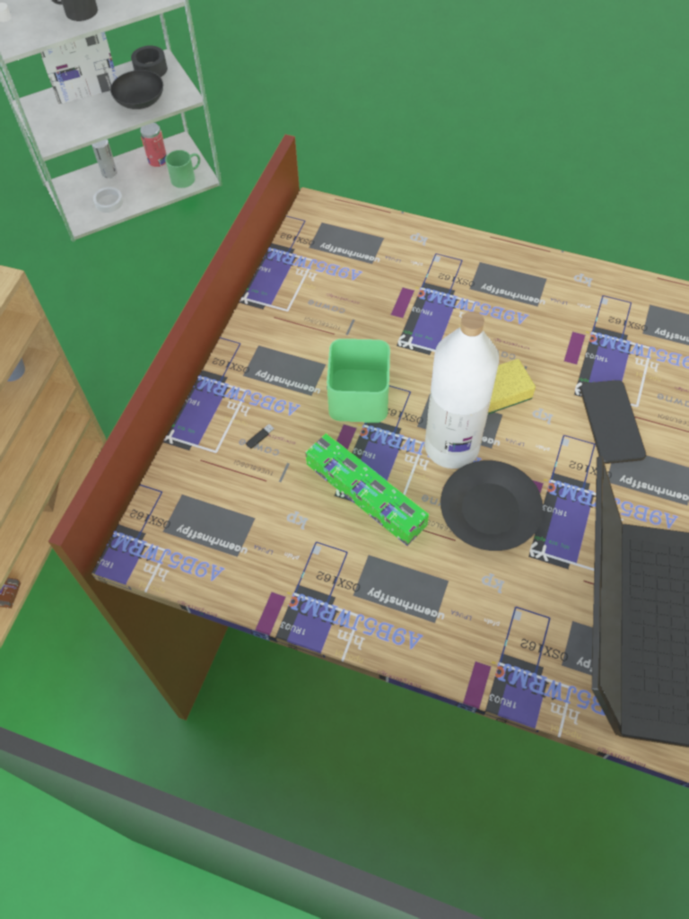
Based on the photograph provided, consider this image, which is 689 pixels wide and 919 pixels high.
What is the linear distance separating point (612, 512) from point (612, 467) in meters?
0.180

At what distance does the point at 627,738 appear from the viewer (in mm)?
1165

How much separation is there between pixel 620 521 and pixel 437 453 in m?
0.290

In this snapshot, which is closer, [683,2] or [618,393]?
[618,393]

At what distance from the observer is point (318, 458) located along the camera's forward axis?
1.348m

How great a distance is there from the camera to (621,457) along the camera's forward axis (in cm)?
137.5

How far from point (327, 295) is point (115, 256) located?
4.811 feet

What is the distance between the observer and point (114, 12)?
2372 mm

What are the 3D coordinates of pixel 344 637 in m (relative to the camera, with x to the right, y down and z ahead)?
(-0.001, 0.254, 1.245)

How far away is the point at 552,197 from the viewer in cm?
289.0

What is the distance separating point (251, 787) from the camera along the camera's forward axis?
6.481 feet

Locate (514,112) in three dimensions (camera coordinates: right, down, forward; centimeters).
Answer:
(60.4, -123.2, 310.7)

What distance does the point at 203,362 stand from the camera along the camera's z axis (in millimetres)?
1510

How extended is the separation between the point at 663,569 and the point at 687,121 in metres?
2.357

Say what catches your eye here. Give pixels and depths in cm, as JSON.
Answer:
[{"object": "phone", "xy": [613, 422], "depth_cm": 140.8}, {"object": "plate", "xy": [492, 505], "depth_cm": 134.2}]

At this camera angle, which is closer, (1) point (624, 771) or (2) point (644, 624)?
(2) point (644, 624)

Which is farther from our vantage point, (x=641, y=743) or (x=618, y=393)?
(x=618, y=393)

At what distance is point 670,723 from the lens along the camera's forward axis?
1.164 metres
